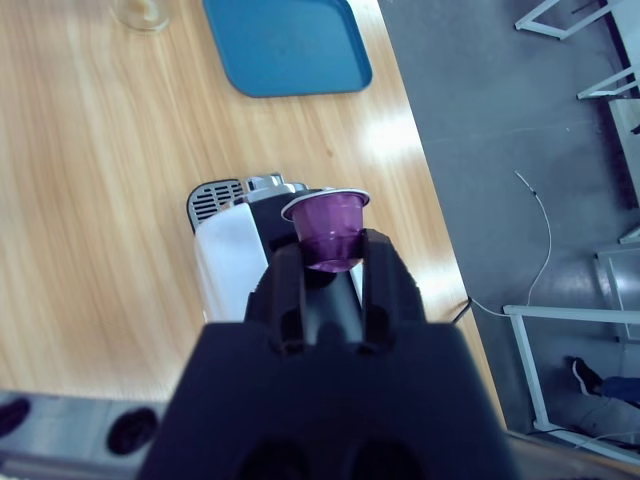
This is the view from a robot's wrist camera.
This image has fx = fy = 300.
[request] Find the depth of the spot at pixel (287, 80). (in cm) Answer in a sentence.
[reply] The distance between the camera and the spot at pixel (287, 80) comes out to 42.3 cm.
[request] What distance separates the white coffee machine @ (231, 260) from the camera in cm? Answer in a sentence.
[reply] The estimated depth of the white coffee machine @ (231, 260) from the camera is 17.3 cm.
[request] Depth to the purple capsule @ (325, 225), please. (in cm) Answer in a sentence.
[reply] The camera is separated from the purple capsule @ (325, 225) by 11.2 cm.
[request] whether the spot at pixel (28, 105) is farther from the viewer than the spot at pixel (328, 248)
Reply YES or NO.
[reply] YES
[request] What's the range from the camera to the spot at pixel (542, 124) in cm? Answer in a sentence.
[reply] The scene depth at the spot at pixel (542, 124) is 214.2 cm.
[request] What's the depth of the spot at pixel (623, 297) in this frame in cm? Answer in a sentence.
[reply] In this image, the depth of the spot at pixel (623, 297) is roughly 233.8 cm.
